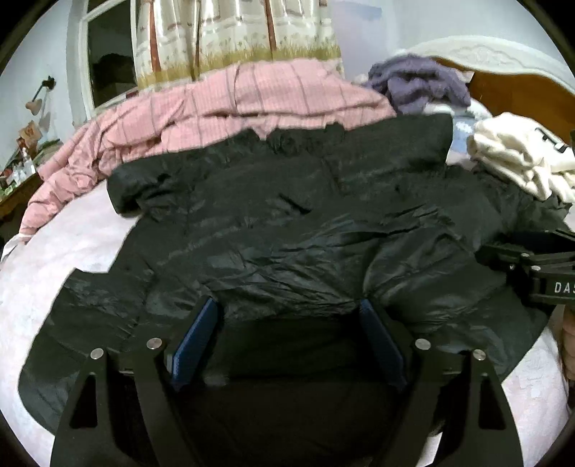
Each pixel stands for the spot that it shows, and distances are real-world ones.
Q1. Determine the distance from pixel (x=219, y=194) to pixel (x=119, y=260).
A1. 15.0 cm

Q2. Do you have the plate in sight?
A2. no

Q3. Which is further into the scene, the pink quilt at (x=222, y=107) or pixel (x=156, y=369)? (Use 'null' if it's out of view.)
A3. the pink quilt at (x=222, y=107)

